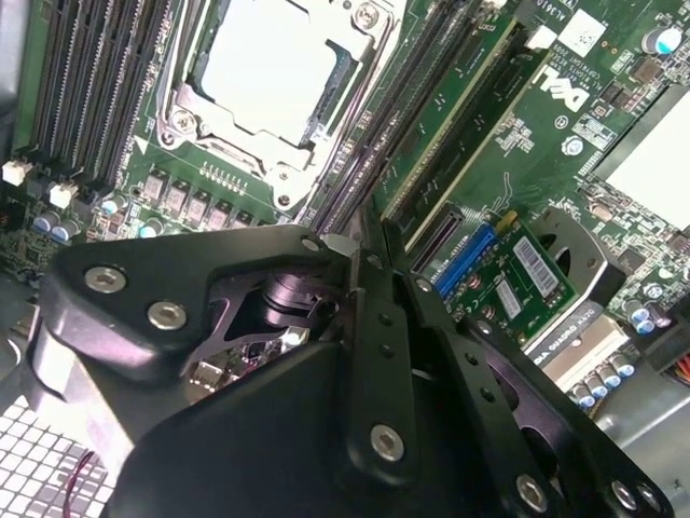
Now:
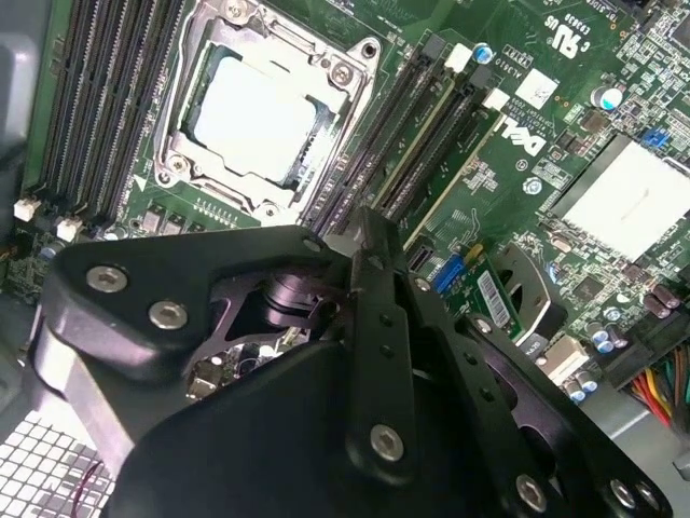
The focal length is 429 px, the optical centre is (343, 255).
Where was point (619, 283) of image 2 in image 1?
[662, 256]
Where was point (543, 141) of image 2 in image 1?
[587, 95]
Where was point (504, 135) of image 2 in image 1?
[542, 88]
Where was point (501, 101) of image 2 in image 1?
[549, 39]
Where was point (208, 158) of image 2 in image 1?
[217, 114]
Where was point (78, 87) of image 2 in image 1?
[72, 35]
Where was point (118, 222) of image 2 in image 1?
[117, 190]
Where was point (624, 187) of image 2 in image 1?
[677, 144]
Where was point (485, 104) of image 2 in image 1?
[529, 45]
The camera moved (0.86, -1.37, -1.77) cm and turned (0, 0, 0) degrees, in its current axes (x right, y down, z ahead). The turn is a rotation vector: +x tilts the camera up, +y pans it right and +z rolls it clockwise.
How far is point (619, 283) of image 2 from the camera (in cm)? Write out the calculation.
Match in image 1: (662, 256)
Lens distortion: small
Without the rotation = (662, 256) rotated by (0, 0, 0) degrees = (662, 256)
Disparity in x = 662 − 619 = 43 px
Pixels from centre = 662 − 343 = 319 px
Depth = (focal length × move right − pixels from centre × move ahead) ÷ disparity = (429 × 0.86 − 319 × (-1.77)) ÷ 43 = (368.94 − (-564.63)) ÷ 43 = 933.57 ÷ 43 = 21.7 cm
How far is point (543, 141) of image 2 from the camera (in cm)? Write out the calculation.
Match in image 1: (587, 95)
Lens distortion: small
Without the rotation = (587, 95) rotated by (0, 0, 0) degrees = (587, 95)
Disparity in y = 95 − 141 = -46 px
Pixels from centre = 95 − 255 = -160 px
Depth = (focal length × move down − pixels from centre × move ahead) ÷ disparity = (429 × (-1.37) − (-160) × (-1.77)) ÷ (-46) = (-587.73 − 283.2) ÷ (-46) = -870.93 ÷ (-46) = 18.9 cm
